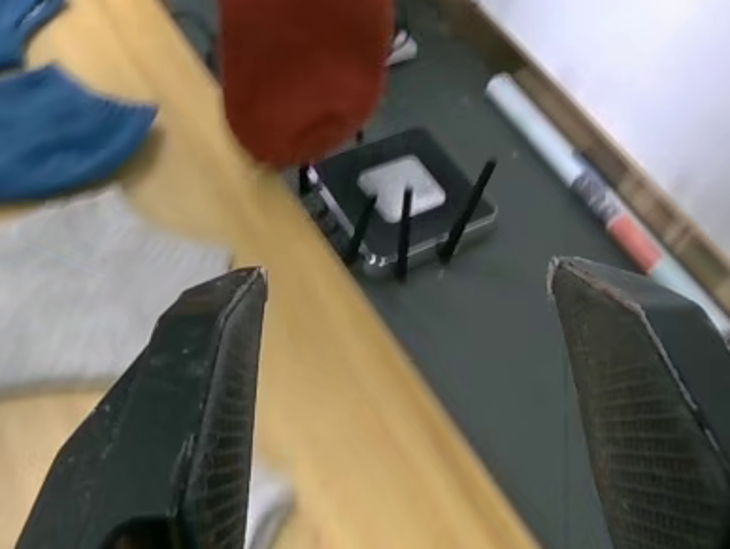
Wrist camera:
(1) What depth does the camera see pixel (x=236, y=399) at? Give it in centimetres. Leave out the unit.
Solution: 8.2
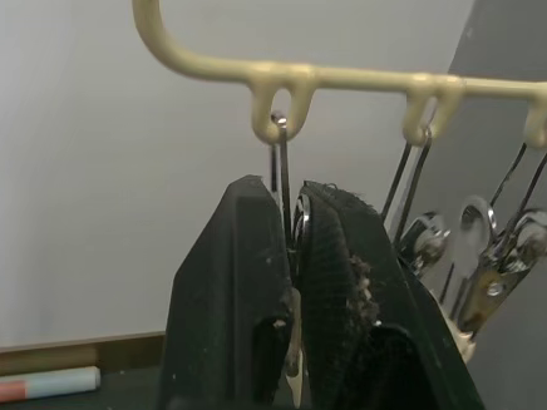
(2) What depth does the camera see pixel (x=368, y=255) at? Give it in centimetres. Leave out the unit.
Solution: 7.3
